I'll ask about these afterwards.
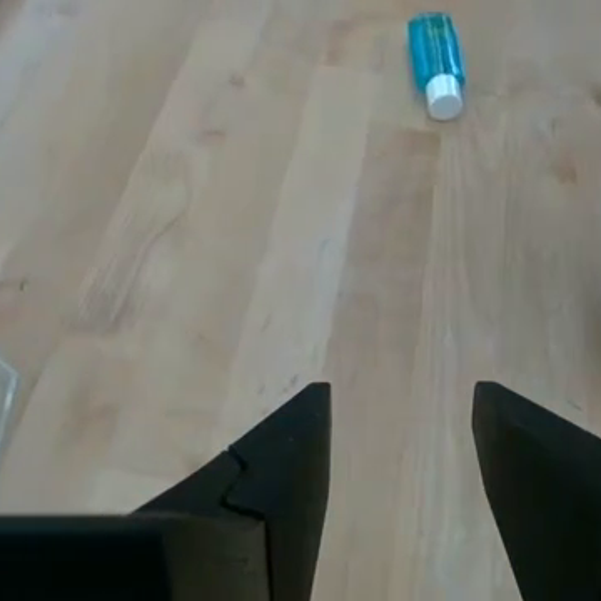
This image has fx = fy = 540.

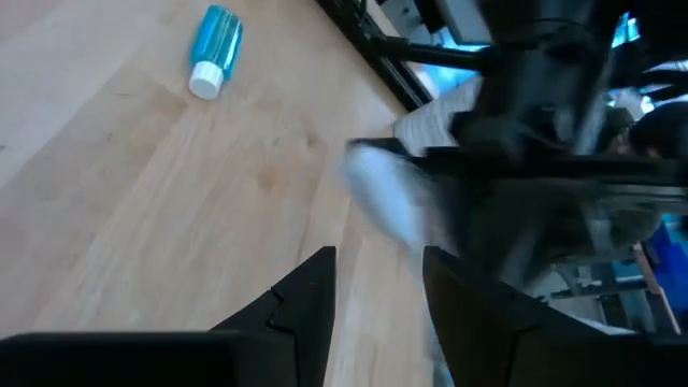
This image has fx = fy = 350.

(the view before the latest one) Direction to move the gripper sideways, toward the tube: right.
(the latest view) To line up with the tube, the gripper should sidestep left.
